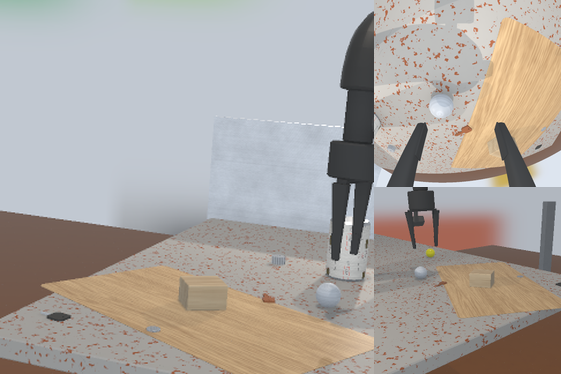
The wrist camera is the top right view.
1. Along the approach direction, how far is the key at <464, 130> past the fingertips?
0.090 m in the pointing direction.
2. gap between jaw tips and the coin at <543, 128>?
About 0.319 m straight-line.
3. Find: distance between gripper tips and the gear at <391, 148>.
Around 0.326 m, I'd say.
